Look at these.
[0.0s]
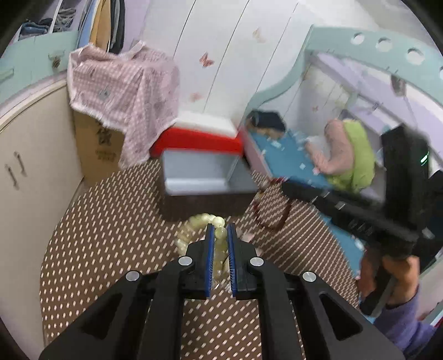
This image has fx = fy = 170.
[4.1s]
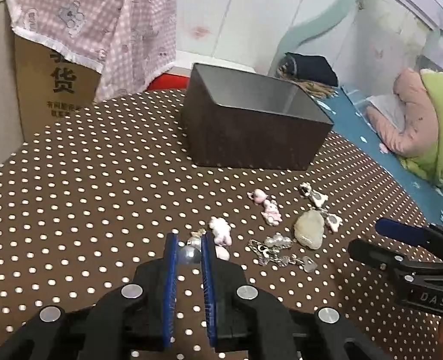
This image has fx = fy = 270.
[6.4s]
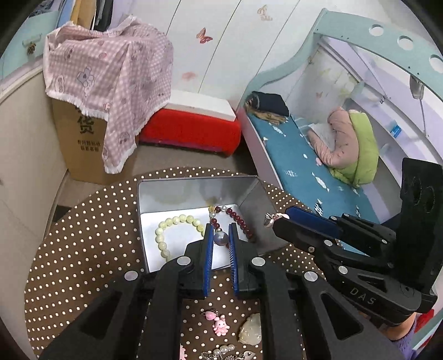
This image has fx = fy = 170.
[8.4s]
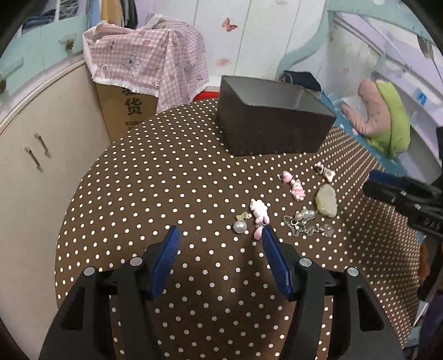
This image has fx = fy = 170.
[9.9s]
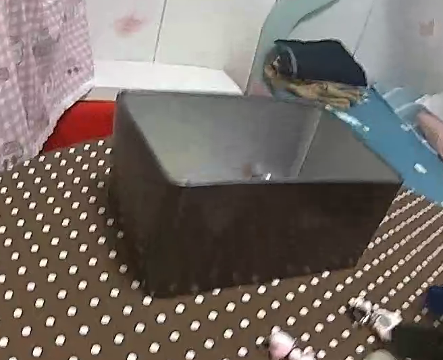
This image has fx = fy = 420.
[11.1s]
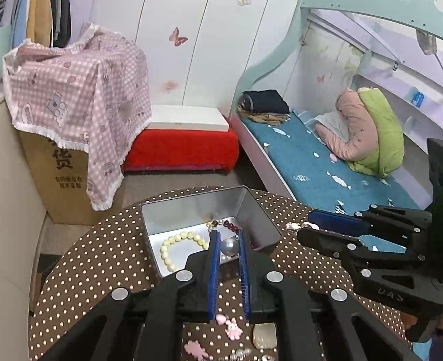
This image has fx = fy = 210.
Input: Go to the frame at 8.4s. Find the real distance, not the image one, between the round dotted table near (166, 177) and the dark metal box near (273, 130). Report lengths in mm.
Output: 125 mm.
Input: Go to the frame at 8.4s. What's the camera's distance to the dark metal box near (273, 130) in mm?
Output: 178 mm.
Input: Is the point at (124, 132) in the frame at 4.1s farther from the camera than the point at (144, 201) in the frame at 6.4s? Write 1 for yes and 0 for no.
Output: 1
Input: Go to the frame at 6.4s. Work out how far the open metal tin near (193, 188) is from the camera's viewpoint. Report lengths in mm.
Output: 185 mm.
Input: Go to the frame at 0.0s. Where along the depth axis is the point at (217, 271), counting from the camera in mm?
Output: 121 mm.
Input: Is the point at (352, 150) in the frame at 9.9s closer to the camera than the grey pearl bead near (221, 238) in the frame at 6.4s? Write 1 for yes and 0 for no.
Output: 0
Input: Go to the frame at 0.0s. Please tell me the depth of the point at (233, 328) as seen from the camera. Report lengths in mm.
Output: 159 mm.
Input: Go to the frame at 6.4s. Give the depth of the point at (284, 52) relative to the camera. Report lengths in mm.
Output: 1046 mm.
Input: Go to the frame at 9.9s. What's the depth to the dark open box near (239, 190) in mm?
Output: 174 mm.
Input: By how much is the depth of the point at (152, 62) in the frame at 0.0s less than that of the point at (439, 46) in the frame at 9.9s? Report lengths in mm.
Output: 983 mm.
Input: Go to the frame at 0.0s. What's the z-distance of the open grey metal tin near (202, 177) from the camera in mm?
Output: 337 mm.
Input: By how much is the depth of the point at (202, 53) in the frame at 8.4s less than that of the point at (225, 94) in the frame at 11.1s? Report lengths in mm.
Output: 500 mm.
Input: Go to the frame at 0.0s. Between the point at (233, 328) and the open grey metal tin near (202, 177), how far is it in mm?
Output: 270 mm.
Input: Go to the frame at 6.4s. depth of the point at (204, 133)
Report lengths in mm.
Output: 1224 mm.
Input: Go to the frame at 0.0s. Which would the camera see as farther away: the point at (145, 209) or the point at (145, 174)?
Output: The point at (145, 174).
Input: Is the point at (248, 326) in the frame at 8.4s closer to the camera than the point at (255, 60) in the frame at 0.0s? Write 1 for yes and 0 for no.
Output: 1
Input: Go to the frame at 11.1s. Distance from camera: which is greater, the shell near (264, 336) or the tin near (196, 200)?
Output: The tin.
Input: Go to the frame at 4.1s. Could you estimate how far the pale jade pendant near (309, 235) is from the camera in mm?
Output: 221 mm.
